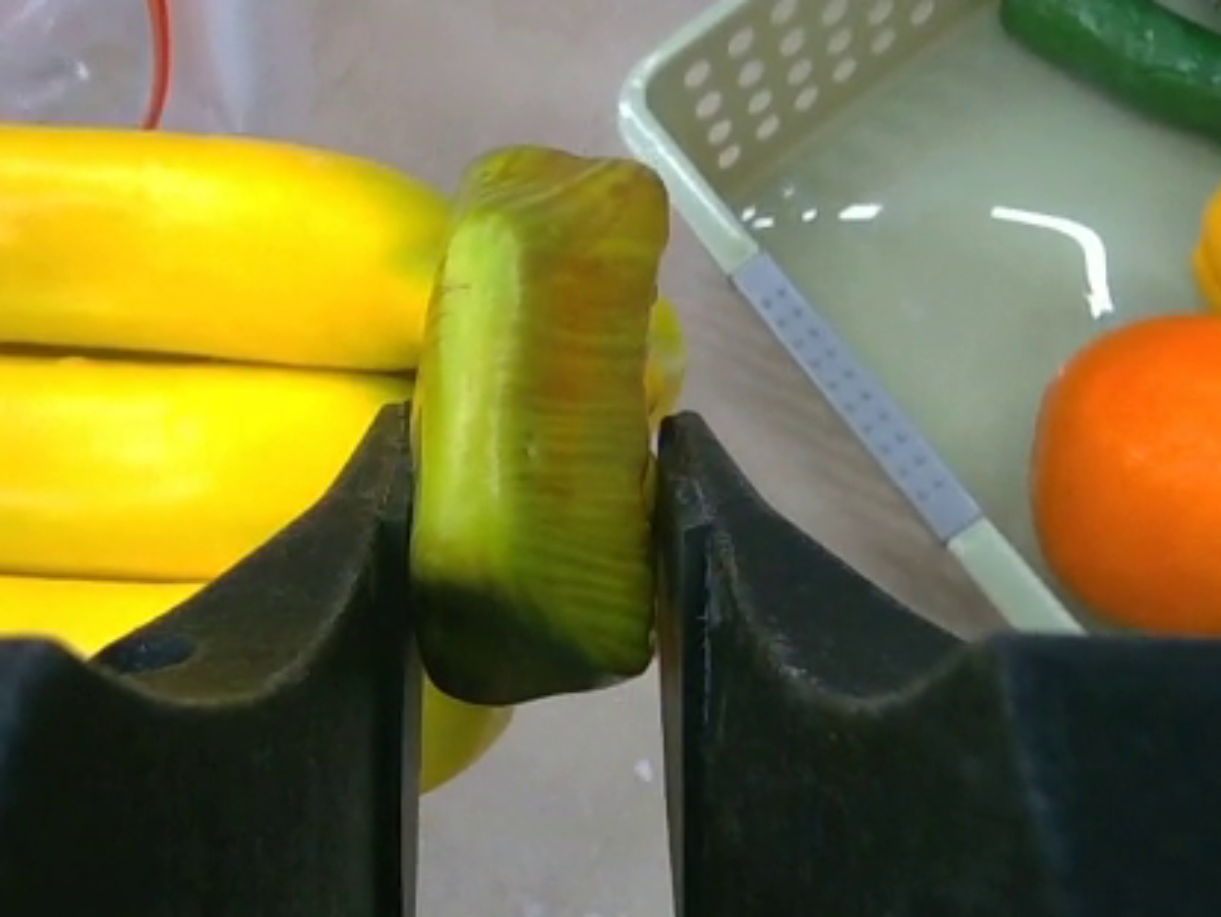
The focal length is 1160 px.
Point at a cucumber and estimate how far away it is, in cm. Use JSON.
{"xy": [1204, 84], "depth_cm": 31.7}
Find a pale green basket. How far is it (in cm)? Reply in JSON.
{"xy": [877, 4], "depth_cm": 33.8}
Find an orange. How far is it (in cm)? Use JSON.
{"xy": [1210, 473], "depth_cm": 24.6}
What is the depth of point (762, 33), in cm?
32.0
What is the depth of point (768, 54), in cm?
32.8
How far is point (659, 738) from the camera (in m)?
0.333
